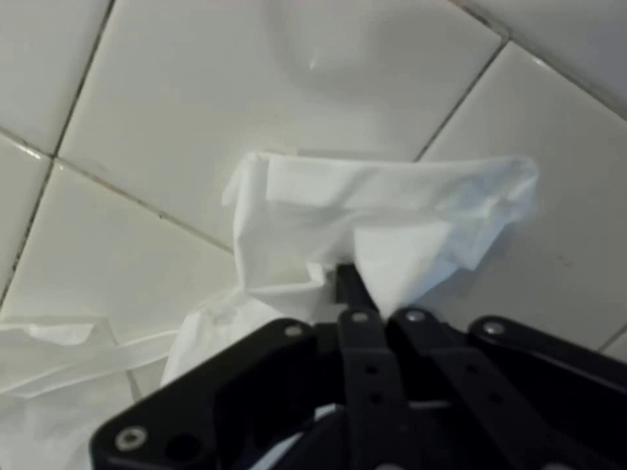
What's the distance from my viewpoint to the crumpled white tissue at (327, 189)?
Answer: The estimated depth of the crumpled white tissue at (327, 189) from the camera is 157 millimetres.
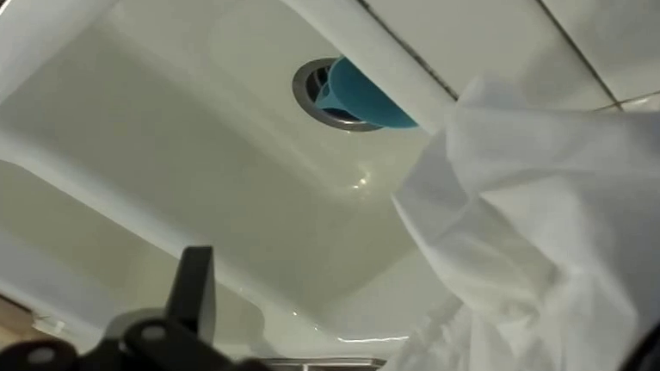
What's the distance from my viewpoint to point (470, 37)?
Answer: The estimated depth of point (470, 37) from the camera is 273 millimetres.
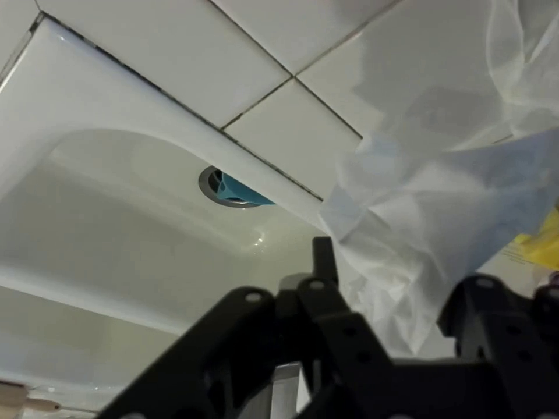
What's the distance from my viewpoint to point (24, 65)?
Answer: The estimated depth of point (24, 65) from the camera is 215 millimetres.
